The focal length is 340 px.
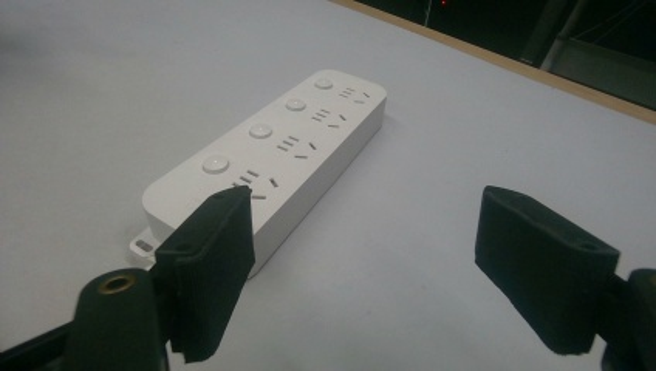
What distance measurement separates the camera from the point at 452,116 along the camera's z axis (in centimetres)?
32.8

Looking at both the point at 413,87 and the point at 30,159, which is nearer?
the point at 30,159

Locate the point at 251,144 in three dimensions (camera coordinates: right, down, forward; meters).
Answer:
(-0.048, -0.026, 0.214)

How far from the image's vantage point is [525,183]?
26.6 centimetres

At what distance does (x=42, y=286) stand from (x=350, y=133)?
192 mm

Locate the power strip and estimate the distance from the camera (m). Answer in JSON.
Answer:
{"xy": [271, 155], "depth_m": 0.208}

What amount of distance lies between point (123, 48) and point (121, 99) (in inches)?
4.46

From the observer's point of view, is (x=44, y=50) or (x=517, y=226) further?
(x=44, y=50)

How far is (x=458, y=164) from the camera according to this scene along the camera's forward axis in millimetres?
274

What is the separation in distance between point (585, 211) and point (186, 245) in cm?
28.7

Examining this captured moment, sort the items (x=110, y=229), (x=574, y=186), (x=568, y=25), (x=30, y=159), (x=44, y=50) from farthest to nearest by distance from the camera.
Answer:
(x=568, y=25), (x=44, y=50), (x=574, y=186), (x=30, y=159), (x=110, y=229)

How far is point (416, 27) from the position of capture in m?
0.568

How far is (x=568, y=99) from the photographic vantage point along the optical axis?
0.380 metres

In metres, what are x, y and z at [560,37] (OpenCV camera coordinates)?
(0.995, -0.629, 1.423)

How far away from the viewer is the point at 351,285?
0.603ft

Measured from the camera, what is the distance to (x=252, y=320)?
0.539 feet

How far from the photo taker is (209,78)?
0.337 metres

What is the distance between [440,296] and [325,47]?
340mm
